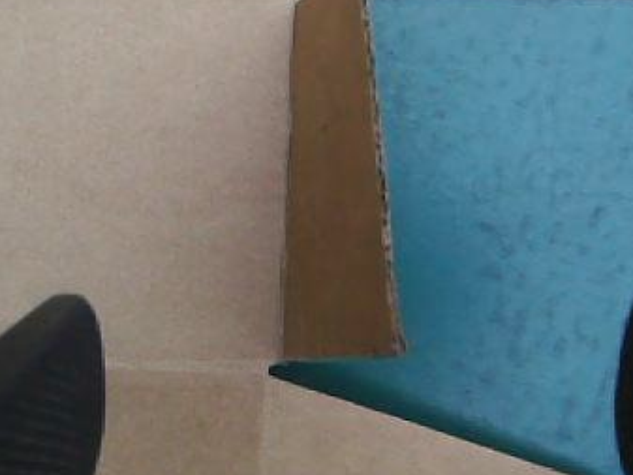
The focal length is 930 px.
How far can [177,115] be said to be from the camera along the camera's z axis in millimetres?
248

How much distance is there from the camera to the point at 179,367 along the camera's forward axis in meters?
0.252

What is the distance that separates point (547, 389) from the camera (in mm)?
250

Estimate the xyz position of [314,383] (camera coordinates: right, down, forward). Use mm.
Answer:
(0, 38, 251)

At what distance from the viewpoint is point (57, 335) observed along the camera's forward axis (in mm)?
109

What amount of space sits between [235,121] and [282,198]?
0.080ft

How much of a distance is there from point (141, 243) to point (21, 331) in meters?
0.141

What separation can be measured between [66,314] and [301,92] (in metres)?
0.127

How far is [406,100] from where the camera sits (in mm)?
246

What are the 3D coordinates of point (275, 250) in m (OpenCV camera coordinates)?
(-0.011, 0.003, 0.249)

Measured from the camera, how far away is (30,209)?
0.822 ft

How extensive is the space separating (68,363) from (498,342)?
15.8 centimetres

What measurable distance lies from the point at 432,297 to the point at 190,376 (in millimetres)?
67

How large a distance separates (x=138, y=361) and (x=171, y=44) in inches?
3.32

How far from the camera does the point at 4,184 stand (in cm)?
25.0

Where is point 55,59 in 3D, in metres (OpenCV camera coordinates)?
(-0.070, -0.048, 0.248)

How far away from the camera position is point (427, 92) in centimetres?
24.6

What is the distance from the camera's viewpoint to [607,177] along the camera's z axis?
24.6 cm
